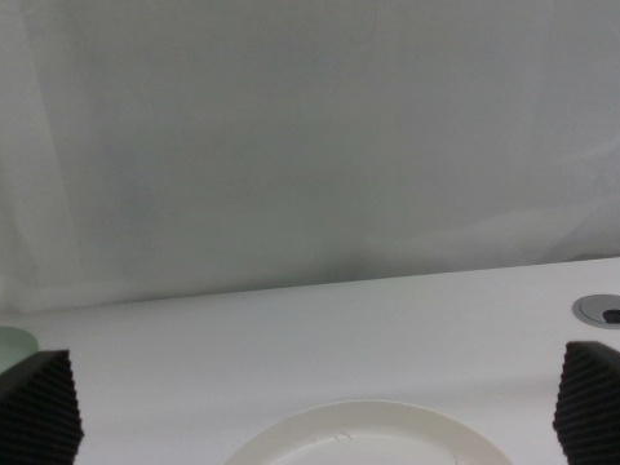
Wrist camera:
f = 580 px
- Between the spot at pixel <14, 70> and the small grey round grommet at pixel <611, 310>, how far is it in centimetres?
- 57.7 cm
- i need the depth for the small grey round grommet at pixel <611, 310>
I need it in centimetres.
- 50.8 cm
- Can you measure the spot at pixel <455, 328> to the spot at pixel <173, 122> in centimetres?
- 32.7 cm
